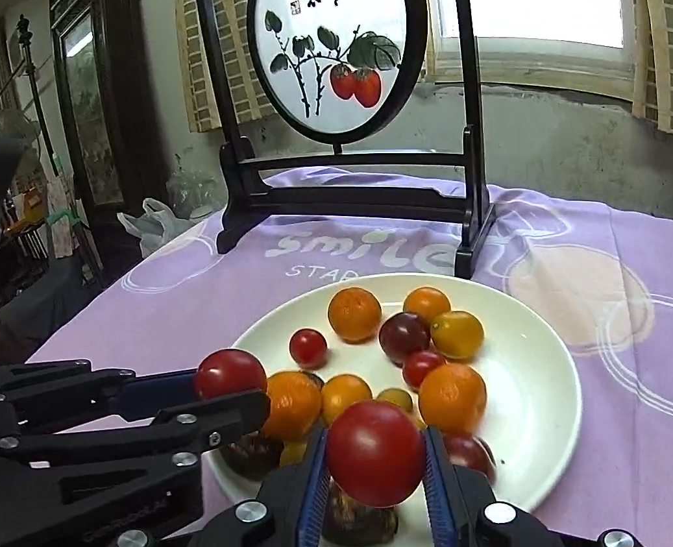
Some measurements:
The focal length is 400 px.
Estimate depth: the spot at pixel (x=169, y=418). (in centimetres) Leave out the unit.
12.2

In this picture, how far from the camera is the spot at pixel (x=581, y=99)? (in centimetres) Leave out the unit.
77.6

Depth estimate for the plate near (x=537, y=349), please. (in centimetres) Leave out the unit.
26.0

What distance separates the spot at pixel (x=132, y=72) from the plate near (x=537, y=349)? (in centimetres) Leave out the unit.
164.6

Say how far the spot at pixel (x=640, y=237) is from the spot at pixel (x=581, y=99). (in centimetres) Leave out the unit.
60.3

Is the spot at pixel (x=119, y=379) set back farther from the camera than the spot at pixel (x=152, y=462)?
yes

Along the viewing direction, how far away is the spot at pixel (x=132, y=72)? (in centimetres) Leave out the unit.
128.5

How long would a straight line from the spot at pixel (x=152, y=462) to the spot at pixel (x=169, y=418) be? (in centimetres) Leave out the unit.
3.5

